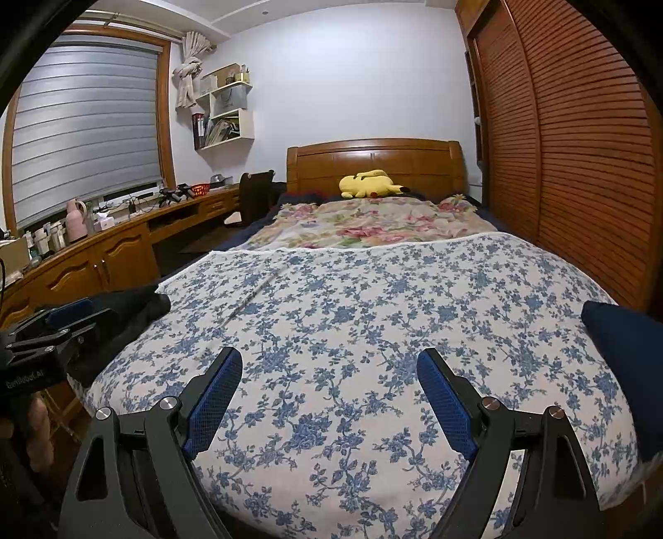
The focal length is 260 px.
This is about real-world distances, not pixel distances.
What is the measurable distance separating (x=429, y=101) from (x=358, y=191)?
98.3cm

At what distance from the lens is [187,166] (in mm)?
1874

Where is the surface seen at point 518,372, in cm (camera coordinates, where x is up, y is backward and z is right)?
(-11.2, -24.3, 23.6)

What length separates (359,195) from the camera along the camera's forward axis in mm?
1692

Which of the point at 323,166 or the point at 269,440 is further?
the point at 323,166

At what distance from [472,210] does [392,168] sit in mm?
754

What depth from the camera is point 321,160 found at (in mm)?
1870

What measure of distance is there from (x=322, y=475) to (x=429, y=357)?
0.541ft

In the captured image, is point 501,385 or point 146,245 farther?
point 146,245

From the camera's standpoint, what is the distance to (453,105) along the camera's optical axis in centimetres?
148.4

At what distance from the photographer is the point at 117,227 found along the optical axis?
1.01 metres

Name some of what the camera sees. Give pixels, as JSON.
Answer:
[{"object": "navy garment", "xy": [622, 344]}]

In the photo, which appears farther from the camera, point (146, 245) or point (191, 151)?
point (191, 151)

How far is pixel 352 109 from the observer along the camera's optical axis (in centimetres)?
171.7

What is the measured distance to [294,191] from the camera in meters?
1.98

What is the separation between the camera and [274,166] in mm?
2054

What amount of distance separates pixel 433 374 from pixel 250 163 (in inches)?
95.00

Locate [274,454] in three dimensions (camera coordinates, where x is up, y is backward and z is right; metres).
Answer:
(-0.163, -0.202, -0.052)
